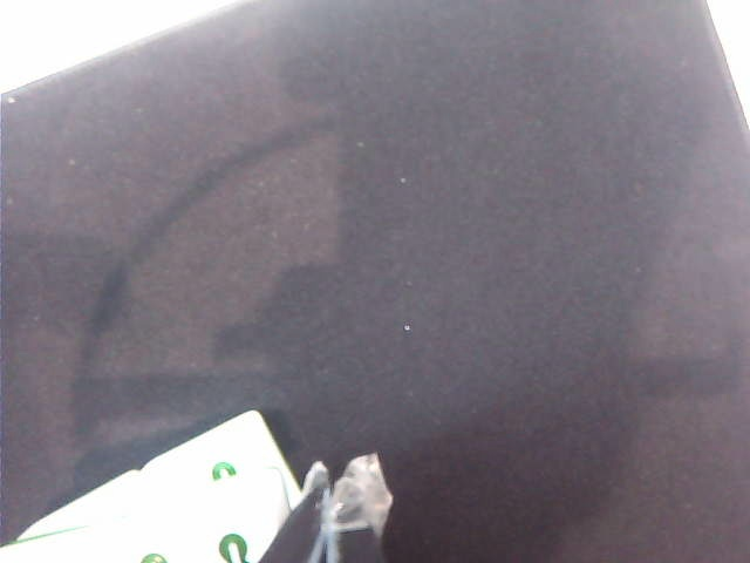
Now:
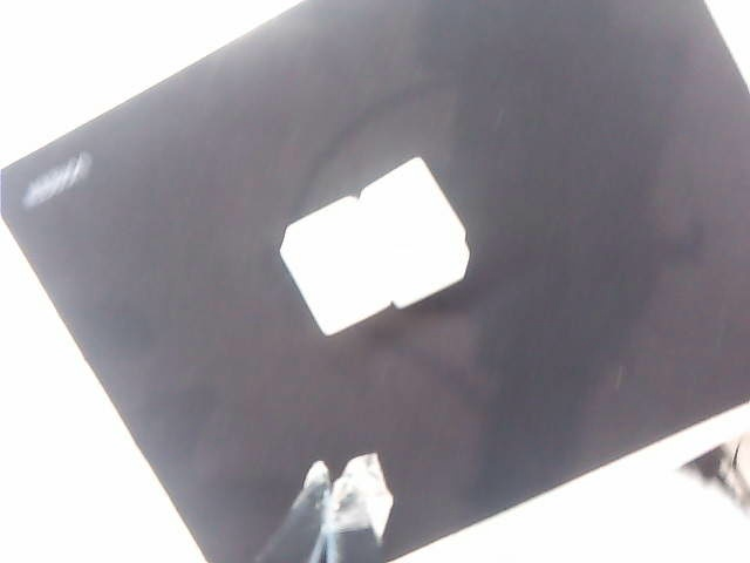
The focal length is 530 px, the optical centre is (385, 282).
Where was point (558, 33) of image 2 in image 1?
[506, 221]
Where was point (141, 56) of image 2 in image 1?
out of view
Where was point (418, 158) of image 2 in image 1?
[255, 408]
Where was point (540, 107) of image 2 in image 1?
[469, 339]
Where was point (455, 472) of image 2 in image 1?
out of view
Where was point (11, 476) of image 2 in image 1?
out of view
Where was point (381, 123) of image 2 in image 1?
[190, 342]
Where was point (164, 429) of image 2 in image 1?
out of view
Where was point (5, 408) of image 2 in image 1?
out of view
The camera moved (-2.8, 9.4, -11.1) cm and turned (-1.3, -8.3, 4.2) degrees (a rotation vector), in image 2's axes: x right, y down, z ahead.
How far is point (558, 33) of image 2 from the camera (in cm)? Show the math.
Same point in image 1: (506, 221)
Lens distortion: small
With the camera's turn undone = (506, 221) rotated by (1.3, 8.3, -4.2) degrees = (585, 194)
Parallax in y = 194 - 33 = 161 px
Pixels from centre = 194 - 282 = -88 px
Depth = (focal length * move down - pixels from centre * move ahead) / parallax = (530 * 9.4 - (-88) * (-11.1)) / 161 = (4982 - 976.8) / 161 = 4005.2 / 161 = 24.9 cm
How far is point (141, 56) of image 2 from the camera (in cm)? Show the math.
Same point in image 1: out of view, so can't triangulate
Depth ~ 26.9 cm
